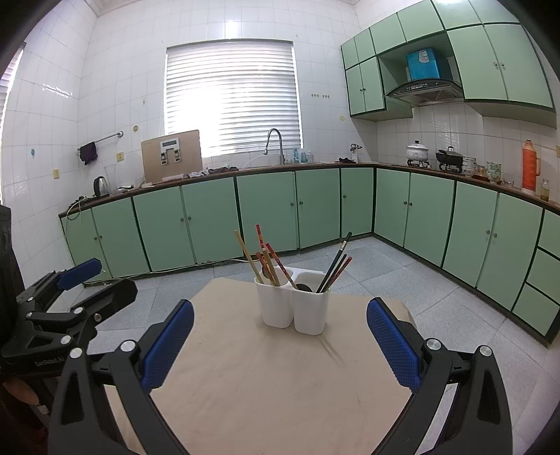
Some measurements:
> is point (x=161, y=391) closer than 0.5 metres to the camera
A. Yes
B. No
A.
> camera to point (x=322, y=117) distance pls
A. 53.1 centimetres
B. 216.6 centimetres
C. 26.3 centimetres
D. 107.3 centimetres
B.
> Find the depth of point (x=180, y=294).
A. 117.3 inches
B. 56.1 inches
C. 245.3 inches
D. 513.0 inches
B.
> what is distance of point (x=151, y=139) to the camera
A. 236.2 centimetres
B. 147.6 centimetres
B.
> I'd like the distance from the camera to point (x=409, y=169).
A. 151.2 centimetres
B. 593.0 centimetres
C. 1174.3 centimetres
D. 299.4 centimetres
A.
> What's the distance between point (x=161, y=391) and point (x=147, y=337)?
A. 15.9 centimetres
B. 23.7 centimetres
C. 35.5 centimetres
C.
